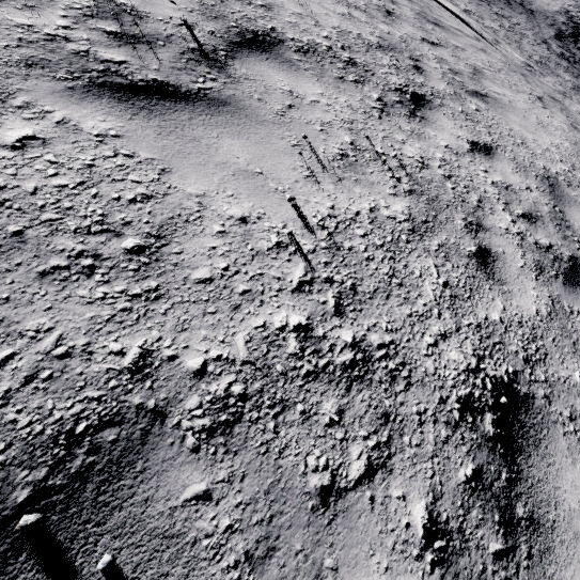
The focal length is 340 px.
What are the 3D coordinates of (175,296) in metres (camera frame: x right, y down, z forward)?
(-0.54, 0.03, 1.63)

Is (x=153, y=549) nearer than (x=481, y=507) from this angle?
Yes

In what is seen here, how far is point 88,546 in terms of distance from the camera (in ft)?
3.53

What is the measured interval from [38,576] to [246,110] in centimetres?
291

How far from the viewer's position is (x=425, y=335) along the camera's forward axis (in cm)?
204

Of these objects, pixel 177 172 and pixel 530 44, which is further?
pixel 530 44

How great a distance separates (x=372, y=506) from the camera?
142 centimetres

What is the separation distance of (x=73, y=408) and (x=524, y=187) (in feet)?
16.1

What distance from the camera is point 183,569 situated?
1.12 m

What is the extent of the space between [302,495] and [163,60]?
10.4 feet

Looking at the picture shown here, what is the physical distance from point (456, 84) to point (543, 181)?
7.89 feet

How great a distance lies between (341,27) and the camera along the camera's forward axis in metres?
5.02

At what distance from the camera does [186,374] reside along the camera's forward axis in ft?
4.77

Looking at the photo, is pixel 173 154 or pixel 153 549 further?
pixel 173 154

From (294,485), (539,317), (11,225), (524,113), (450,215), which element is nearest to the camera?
(294,485)

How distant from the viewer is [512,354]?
2226 millimetres

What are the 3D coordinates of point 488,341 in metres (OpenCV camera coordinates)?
(1.31, 0.34, 2.21)

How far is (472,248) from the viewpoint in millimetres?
2816

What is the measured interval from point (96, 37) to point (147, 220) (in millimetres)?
1826

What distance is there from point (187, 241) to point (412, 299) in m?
1.41

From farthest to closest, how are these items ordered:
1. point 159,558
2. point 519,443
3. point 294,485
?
point 519,443
point 294,485
point 159,558

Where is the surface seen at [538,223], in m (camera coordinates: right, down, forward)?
(2.68, -0.71, 3.62)

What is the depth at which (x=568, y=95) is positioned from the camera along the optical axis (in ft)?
62.4
